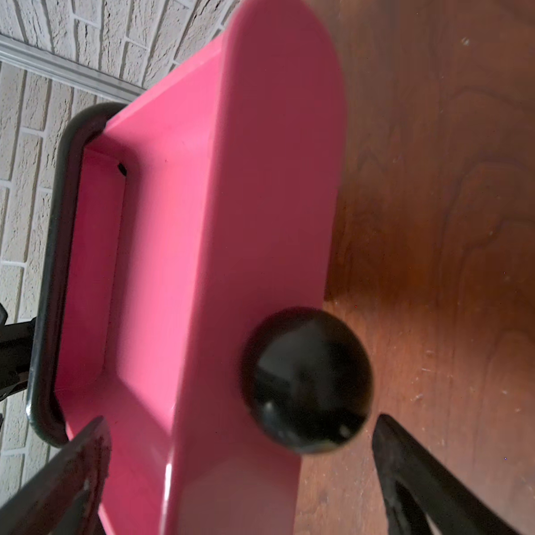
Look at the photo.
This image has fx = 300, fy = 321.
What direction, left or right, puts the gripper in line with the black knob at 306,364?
right
